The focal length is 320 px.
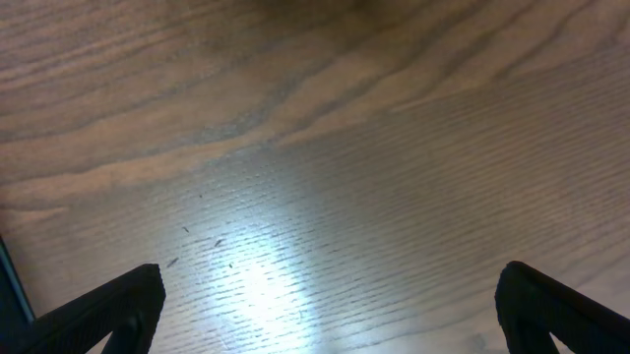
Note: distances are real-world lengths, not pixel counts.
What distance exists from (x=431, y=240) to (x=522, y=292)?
0.489 ft

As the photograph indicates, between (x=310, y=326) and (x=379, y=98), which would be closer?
(x=379, y=98)

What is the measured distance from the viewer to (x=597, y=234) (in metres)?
0.225

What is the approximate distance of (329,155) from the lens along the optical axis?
203 mm

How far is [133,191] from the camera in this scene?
0.666 ft

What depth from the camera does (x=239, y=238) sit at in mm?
214

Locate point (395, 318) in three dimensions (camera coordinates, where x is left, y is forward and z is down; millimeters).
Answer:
(-61, 234, 105)

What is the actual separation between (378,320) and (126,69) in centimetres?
23.6

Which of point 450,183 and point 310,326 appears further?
point 310,326

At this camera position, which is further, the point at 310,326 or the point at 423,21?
the point at 310,326

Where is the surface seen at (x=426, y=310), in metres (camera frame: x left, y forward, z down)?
(-0.084, 0.233, 0.099)

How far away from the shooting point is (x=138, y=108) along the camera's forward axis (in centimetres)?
19.1

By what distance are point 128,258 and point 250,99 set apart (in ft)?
0.442

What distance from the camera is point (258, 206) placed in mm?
209

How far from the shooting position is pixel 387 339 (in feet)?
0.781

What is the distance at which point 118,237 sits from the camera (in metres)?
0.210

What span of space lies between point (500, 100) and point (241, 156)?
16.7 centimetres

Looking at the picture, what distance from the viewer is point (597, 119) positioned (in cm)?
20.5

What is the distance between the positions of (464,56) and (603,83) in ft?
0.307

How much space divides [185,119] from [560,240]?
268mm

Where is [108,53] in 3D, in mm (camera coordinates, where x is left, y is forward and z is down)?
(118, 184, -71)
